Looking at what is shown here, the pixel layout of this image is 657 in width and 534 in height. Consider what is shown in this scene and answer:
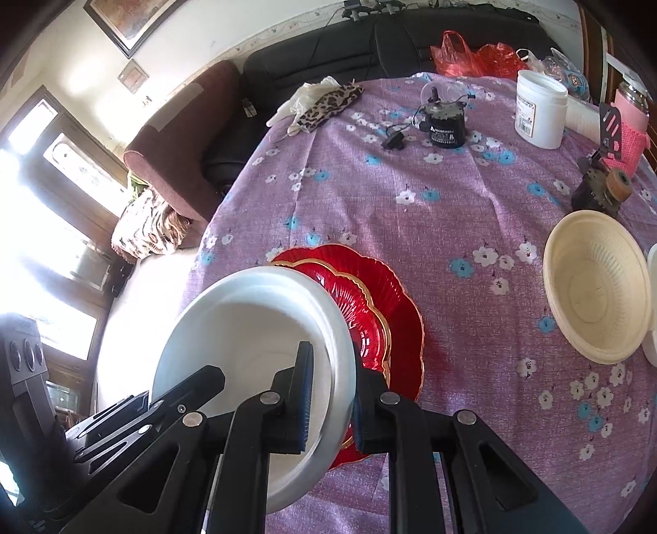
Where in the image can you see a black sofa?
(410, 44)

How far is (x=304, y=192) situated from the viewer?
0.347 m

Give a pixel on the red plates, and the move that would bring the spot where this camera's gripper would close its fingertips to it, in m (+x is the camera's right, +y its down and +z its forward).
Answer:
(375, 314), offset (0.035, -0.014, 0.045)

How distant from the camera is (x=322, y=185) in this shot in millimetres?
341

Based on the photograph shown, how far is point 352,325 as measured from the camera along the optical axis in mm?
185

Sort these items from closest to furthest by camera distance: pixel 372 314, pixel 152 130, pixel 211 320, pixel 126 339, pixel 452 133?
pixel 211 320 < pixel 372 314 < pixel 452 133 < pixel 152 130 < pixel 126 339

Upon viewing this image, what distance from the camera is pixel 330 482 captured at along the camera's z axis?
0.181 m

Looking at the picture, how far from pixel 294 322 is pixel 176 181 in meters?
1.310

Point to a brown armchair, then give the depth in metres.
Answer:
(184, 136), 1.012 metres

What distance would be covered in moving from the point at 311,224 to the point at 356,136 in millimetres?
194

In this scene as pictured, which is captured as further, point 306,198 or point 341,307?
point 306,198

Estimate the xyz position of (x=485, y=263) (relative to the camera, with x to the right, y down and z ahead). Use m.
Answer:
(0.160, -0.020, 0.213)

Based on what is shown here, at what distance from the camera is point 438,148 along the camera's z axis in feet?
0.973

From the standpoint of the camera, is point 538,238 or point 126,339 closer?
point 538,238

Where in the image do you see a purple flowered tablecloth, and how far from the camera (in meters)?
(451, 229), 0.241 meters

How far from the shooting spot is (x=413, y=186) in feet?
0.905

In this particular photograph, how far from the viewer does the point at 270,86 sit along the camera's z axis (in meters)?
1.108

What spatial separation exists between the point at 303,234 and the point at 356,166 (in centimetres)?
13.2

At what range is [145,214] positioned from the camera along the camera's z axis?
5.244 ft

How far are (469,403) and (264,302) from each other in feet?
0.600

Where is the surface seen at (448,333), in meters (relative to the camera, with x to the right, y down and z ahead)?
(0.111, 0.045, 0.203)
